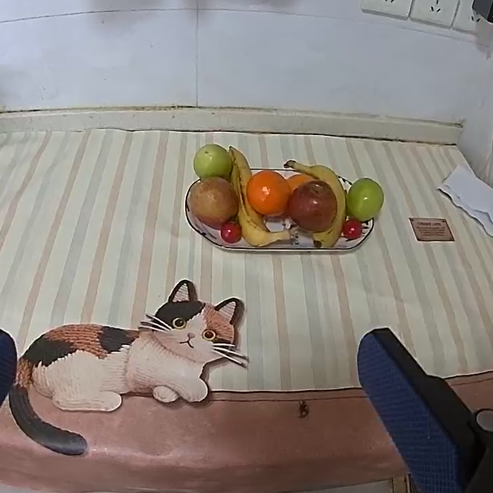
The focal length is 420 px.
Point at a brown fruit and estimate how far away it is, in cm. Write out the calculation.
Location: (214, 202)
Edges: (198, 181), (228, 220)
Size in the image = sqrt((228 - 198)^2 + (220 - 181)^2) = 49 px
Actual size ≈ 6.6 cm
Distance = focal length * actual size / size in the image = 420 * 6.6 / 49 = 56.6 cm
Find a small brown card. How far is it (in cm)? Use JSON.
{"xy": [427, 230], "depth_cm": 59.8}
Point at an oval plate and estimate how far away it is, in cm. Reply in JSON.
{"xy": [302, 242], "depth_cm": 56.3}
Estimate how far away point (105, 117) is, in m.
0.759
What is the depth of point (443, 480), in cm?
6.1
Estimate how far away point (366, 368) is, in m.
0.106
